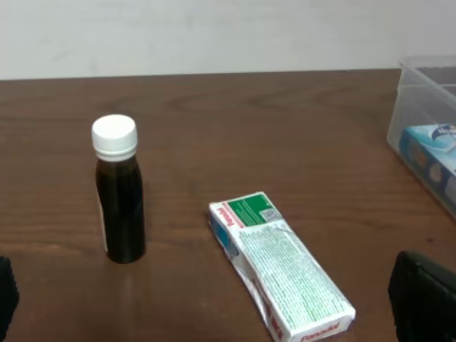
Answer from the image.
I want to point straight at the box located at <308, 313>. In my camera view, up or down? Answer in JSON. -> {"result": "down"}
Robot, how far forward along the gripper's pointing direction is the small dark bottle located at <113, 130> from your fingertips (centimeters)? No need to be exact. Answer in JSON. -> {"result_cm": 16}
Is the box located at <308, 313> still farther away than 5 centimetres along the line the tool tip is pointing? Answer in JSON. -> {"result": true}
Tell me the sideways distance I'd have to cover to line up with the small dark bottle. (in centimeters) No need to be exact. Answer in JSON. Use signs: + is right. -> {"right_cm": -5}
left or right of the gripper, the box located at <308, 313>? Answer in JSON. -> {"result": "right"}
